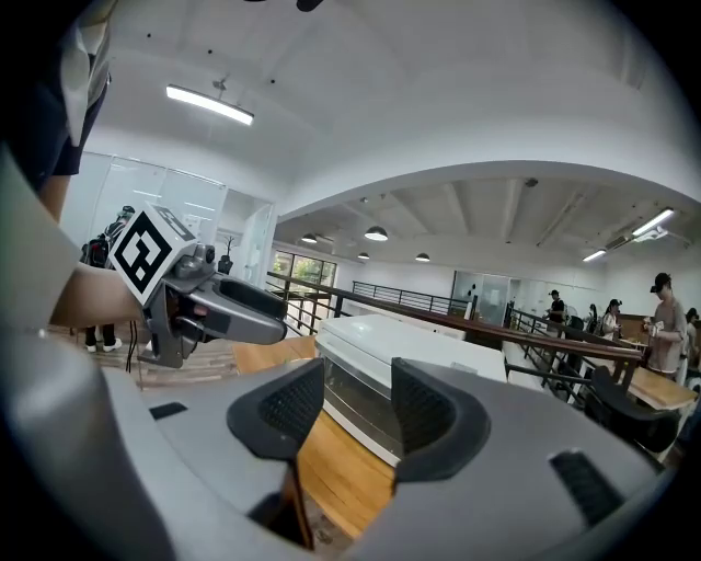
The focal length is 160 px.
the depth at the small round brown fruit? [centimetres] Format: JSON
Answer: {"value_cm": null}
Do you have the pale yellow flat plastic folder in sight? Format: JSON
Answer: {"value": false}
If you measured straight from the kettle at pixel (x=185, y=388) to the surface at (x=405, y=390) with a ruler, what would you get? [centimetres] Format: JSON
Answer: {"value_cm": null}
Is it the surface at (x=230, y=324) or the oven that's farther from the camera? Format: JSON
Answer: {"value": "oven"}
